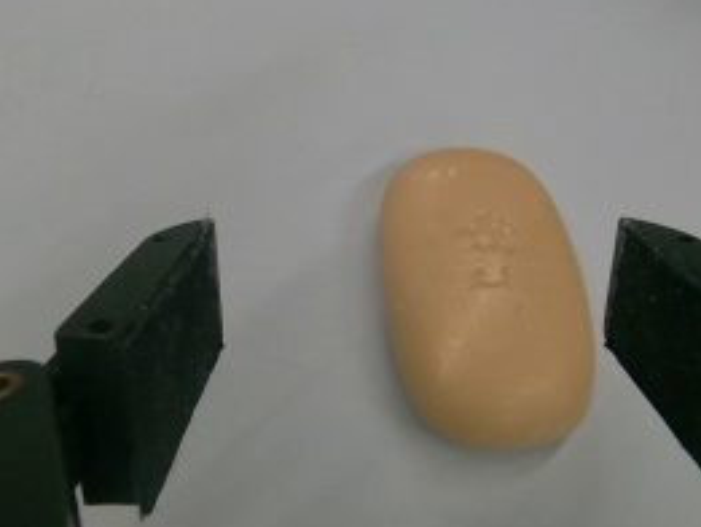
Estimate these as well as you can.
How broad is the soap bar at (484, 294), in cm? about 5.5 cm
Longest visible extent of the soap bar at (484, 294), in cm? about 8.6 cm
please estimate depth for the soap bar at (484, 294)
I need it in cm. about 15.2 cm
